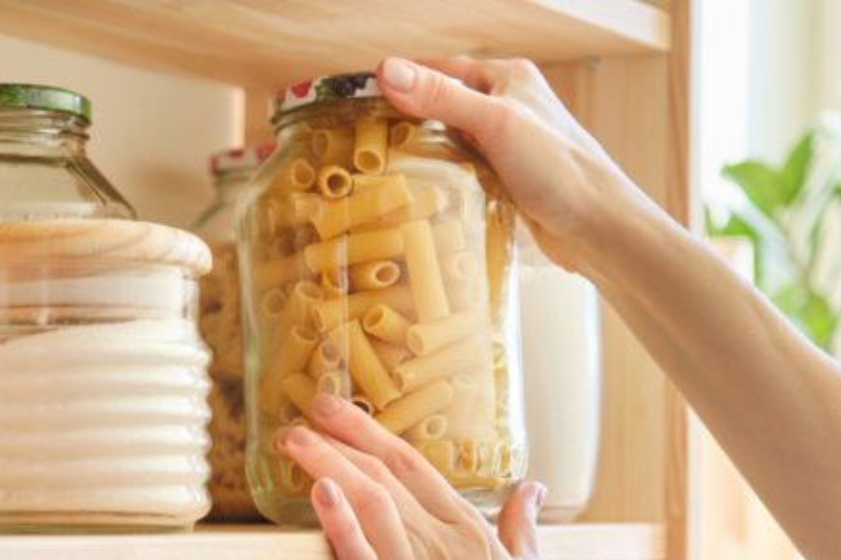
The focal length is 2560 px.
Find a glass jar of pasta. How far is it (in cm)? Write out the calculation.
Location: (381, 293)
Edge pixels: (335, 79), (484, 511)
Size in pixels = sqrt((484 - 335)^2 + (511 - 79)^2) = 457 px
Actual size: about 22.9 cm
Depth = focal length * actual size / size in pixels = 2560 * 22.9 / 457 = 128.3 cm
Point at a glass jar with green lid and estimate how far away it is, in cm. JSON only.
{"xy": [0, 167], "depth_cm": 129.0}
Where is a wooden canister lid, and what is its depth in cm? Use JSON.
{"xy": [75, 247], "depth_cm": 115.3}
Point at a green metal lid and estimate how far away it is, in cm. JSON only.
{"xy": [0, 98], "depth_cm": 126.6}
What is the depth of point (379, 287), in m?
1.272
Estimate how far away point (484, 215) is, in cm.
131.4
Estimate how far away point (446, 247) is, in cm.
128.3
